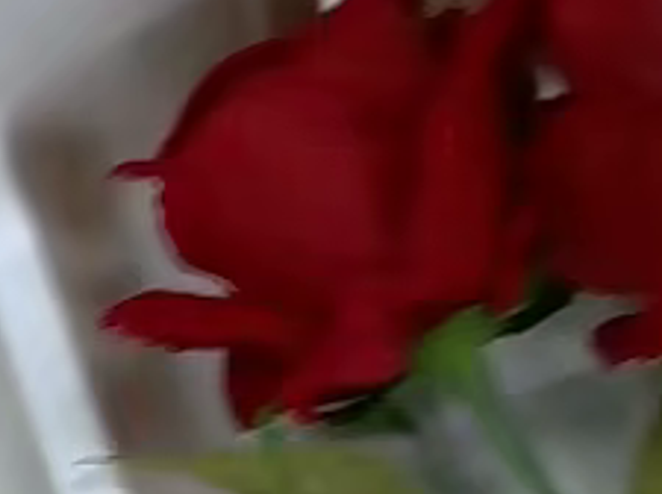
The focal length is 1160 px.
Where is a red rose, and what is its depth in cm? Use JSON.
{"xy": [339, 192], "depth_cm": 16.8}
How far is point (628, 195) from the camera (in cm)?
16.5
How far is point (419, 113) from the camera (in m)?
0.169
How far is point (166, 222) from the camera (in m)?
0.183
